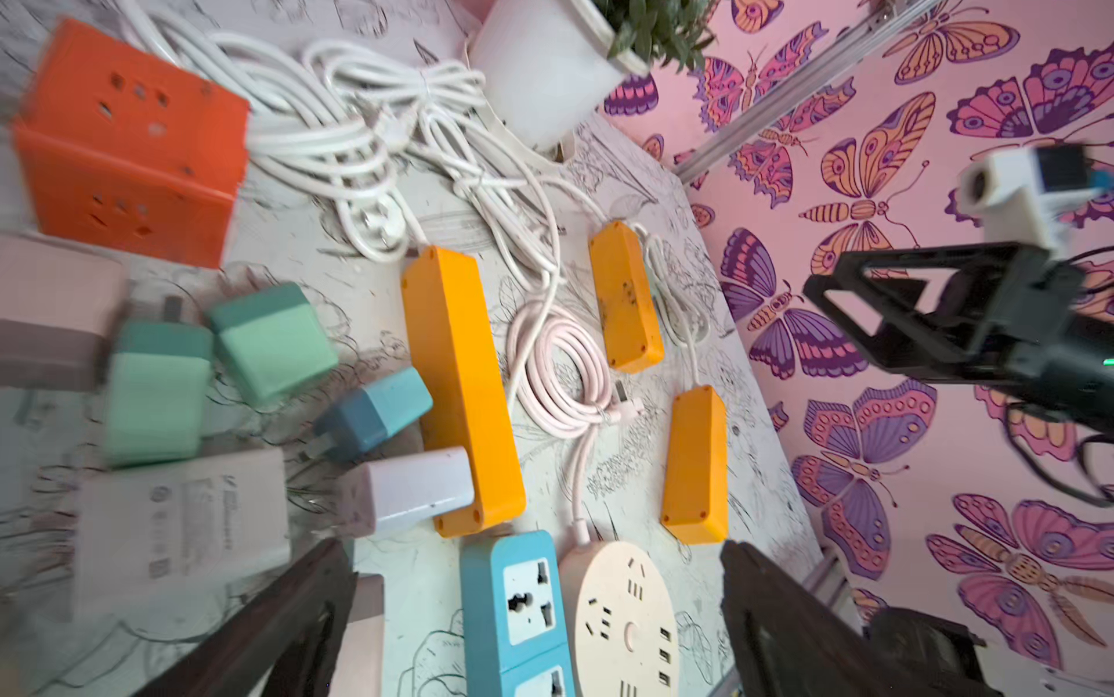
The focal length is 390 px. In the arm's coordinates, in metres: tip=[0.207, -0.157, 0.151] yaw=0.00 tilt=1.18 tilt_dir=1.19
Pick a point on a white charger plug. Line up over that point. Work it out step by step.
White charger plug: pixel (404, 489)
Where the gripper would land: (372, 580)
Offset right in the image ≈ 0.002 m
Offset up in the image ≈ 0.032 m
Image right, in the arm's axes = (cos(yaw), sin(yaw)) = (cos(0.00), sin(0.00)) = (1.000, 0.000)
Image up, in the arm's axes = (-sin(yaw), cos(yaw)) = (0.000, 1.000)
Move = offset right × image right + offset up × image up = 0.002 × (1.000, 0.000) + 0.032 × (0.000, 1.000) = (0.002, 0.032) m
Target = tip + move = (0.207, -0.157) + (0.002, 0.032) = (0.209, -0.125) m
Distance to move = √(0.002² + 0.032²) = 0.032 m
Lined up before the move (within 0.02 m)? 0.032 ≥ 0.02, so no
